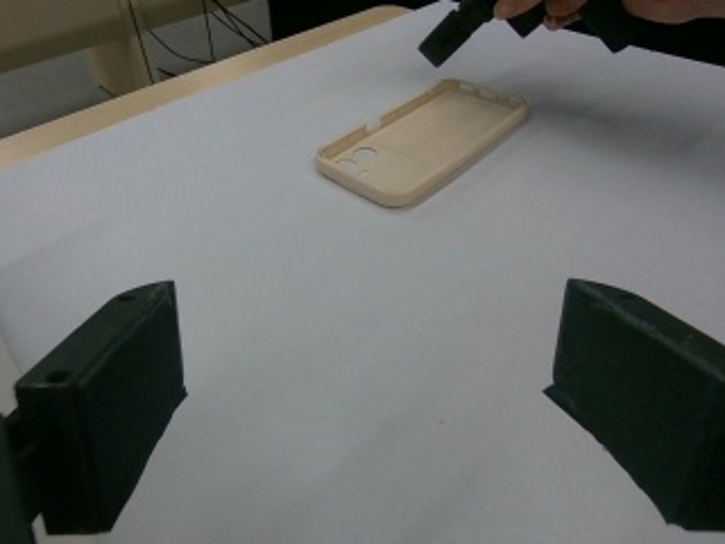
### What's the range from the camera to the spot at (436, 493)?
~18.8 centimetres

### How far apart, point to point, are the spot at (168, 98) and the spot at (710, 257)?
~46.4 centimetres

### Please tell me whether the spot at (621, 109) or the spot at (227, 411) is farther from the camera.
the spot at (621, 109)

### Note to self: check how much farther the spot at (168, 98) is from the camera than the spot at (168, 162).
~12.3 centimetres

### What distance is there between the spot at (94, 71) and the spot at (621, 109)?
~214.9 centimetres

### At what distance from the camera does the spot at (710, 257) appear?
~28.7 centimetres

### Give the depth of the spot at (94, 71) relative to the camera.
~194.9 centimetres

